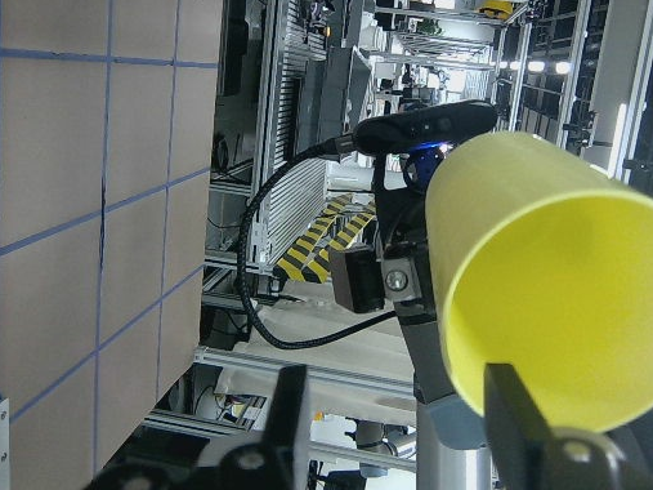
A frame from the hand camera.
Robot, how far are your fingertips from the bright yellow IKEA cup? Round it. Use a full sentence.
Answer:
Right now, the bright yellow IKEA cup is 3 inches from the gripper tips.
